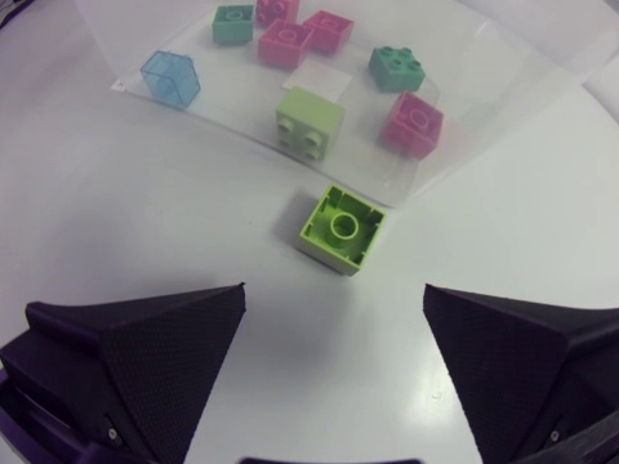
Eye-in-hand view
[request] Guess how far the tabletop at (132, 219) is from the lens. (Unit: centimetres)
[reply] Around 14.6 cm
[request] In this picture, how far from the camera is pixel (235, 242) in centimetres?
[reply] Around 14.9 cm
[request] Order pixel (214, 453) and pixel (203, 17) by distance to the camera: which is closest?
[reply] Pixel (203, 17)
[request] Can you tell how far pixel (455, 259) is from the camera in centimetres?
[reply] Around 15.9 cm
